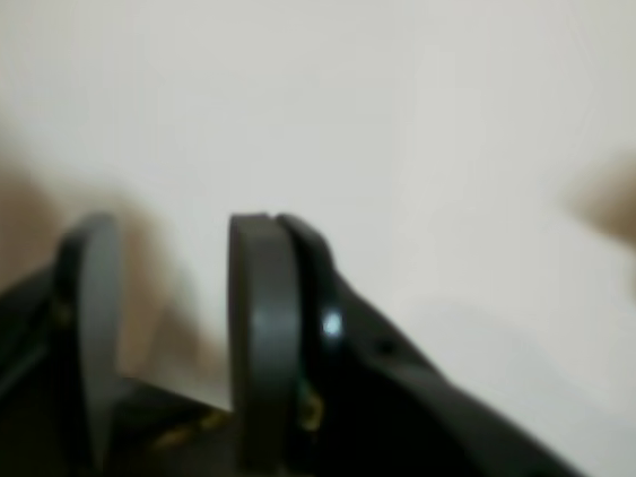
From the viewpoint of this photo, the spot at pixel (437, 231) is 18.1 centimeters away.
Weighing the spot at pixel (125, 305) against the spot at pixel (469, 348) for camera distance, the nearer is the spot at pixel (469, 348).
From the lens, the spot at pixel (190, 95) is about 21.2 centimeters away.
The spot at pixel (190, 95) lies at a distance from the spot at pixel (598, 355) of about 14.4 centimeters.
The scene depth at the spot at pixel (539, 352) is 17.3 centimeters.
The spot at pixel (184, 147) appears at a camera distance of 21.6 centimeters.
